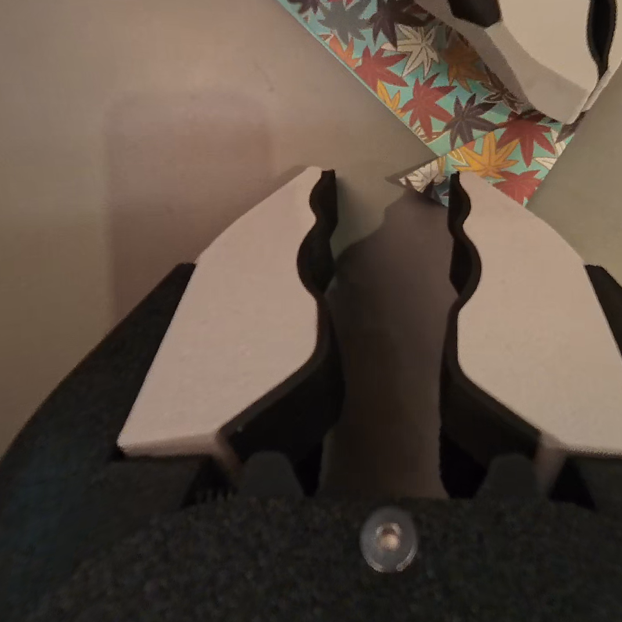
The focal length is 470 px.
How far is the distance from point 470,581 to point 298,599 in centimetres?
1.7

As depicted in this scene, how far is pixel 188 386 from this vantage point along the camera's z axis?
7.6 centimetres

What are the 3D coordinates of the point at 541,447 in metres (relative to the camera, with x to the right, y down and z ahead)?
(0.031, 0.018, 0.063)

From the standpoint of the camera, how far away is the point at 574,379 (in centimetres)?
6.8

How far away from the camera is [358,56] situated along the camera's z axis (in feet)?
0.45

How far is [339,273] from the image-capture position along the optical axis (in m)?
0.15

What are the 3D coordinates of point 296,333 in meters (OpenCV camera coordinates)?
(-0.001, 0.003, 0.081)

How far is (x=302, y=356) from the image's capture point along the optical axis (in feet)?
0.25

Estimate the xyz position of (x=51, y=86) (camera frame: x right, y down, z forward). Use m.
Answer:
(-0.082, -0.074, 0.156)

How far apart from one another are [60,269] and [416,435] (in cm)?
12.2

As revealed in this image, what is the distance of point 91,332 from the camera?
164 mm

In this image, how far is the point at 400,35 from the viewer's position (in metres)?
0.13

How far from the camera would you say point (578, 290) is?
8.0cm

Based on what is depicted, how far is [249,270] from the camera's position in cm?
9.3
